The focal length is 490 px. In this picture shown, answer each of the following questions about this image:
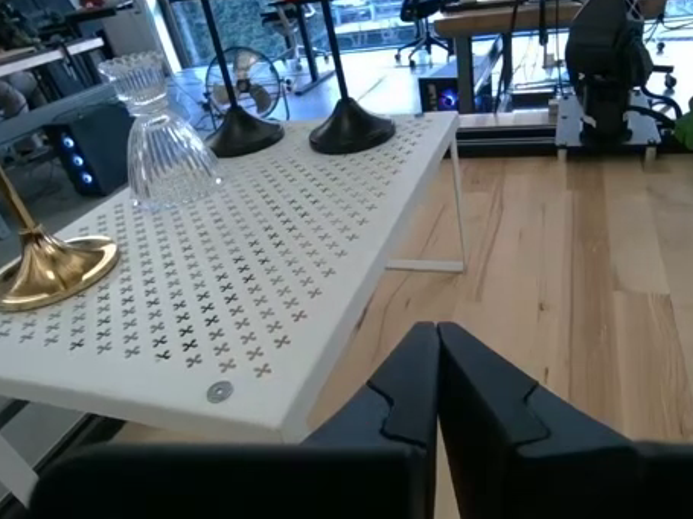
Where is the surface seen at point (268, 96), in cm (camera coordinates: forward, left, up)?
(385.4, 58.8, 125.0)

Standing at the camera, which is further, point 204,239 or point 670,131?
point 670,131

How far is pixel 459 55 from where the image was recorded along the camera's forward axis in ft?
5.975

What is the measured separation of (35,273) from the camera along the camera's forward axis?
27.8 centimetres

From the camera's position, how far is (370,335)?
441 millimetres

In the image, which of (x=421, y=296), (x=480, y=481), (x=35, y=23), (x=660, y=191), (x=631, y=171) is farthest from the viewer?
(x=35, y=23)

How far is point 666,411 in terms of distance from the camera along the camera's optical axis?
0.311 meters

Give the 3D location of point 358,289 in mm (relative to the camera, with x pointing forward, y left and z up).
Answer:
(228, -6, -14)

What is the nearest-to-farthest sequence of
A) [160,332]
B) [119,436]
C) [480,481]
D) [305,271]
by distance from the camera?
1. [480,481]
2. [160,332]
3. [305,271]
4. [119,436]

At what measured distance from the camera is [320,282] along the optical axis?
237mm

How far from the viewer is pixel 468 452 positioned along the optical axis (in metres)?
0.076

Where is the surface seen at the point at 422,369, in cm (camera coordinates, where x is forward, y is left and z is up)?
(8.0, -1.3, -1.8)

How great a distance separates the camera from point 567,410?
0.064 metres

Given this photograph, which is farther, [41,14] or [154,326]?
[41,14]

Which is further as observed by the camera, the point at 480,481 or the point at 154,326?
the point at 154,326

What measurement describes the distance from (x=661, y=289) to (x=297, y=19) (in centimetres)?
482.9

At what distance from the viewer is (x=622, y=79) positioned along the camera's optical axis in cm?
59.4

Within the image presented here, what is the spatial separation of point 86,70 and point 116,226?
4006 millimetres

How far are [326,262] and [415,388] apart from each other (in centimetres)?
18.1

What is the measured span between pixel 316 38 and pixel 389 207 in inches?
196.15

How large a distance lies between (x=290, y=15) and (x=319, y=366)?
16.700ft

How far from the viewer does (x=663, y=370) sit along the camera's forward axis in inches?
13.36

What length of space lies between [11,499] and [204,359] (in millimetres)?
249
